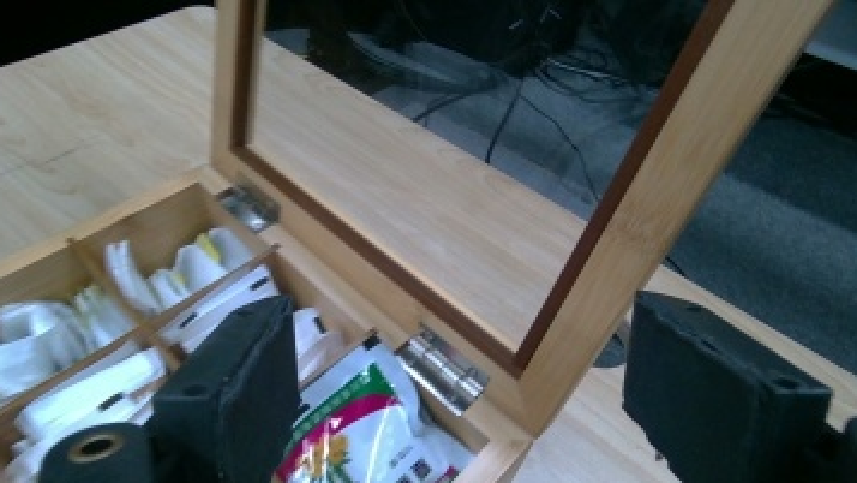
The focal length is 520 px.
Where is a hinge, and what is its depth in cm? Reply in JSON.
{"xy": [440, 366], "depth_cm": 21.7}
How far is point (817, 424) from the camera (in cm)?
6.6
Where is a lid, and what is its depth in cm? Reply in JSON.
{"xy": [524, 299], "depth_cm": 21.1}
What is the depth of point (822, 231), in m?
1.37
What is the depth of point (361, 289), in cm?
23.9
